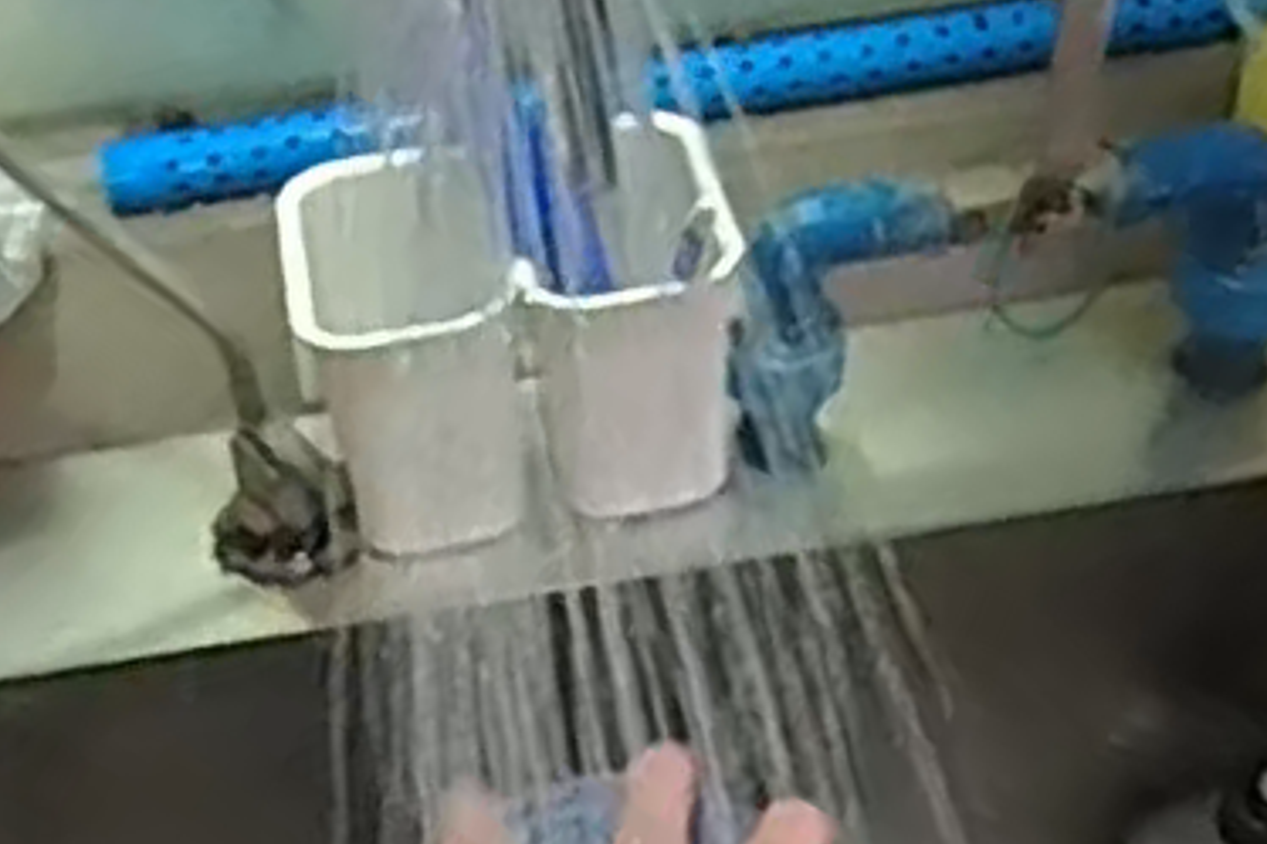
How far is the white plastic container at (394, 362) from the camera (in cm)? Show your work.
Edges: (366, 156), (446, 553)
Physical size: about 13.5 cm
Size in the image = sqrt((446 - 366)^2 + (553 - 156)^2) = 405 px
Focal length: about 2000 px
Distance = focal length * physical size / size in the image = 2000 * 13.5 / 405 = 66.7 cm
